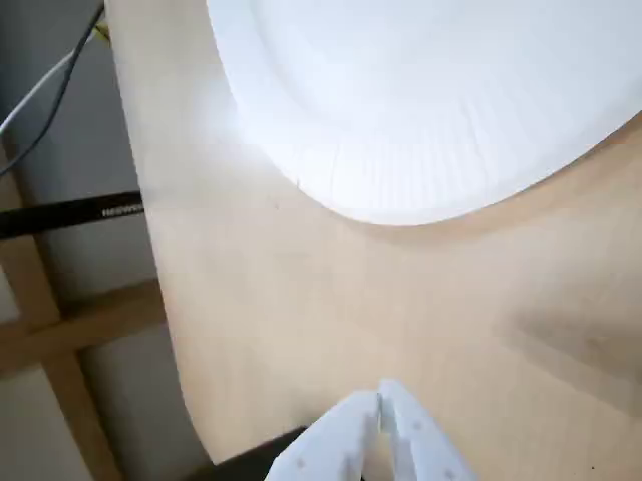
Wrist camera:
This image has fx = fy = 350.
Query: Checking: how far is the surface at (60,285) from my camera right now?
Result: 64.2 cm
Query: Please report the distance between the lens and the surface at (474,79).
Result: 7.9 cm
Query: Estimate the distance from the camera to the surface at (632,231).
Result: 6.7 cm
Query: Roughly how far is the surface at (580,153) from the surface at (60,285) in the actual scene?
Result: 75.3 cm
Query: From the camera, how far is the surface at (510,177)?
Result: 7.7 cm
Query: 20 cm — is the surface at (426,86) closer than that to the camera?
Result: yes
